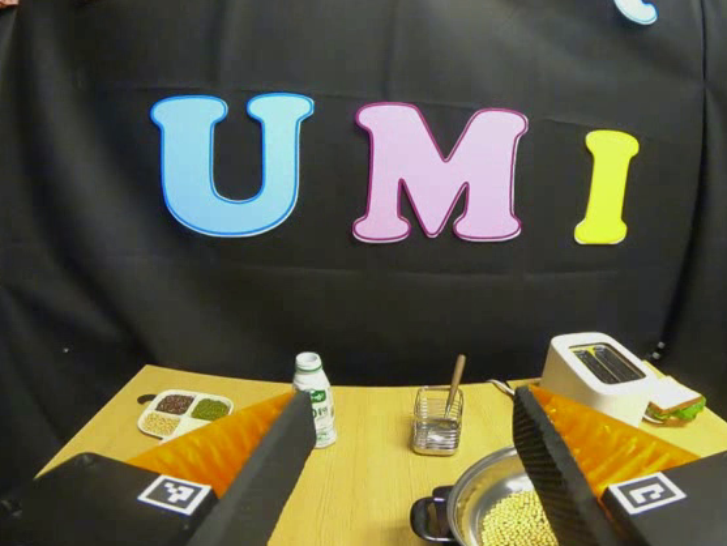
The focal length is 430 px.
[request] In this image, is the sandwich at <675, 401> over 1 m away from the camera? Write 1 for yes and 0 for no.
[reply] 0
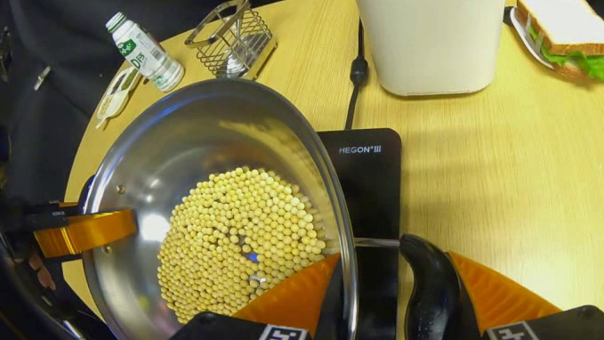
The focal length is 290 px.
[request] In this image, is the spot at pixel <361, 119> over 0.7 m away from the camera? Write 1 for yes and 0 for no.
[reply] 0
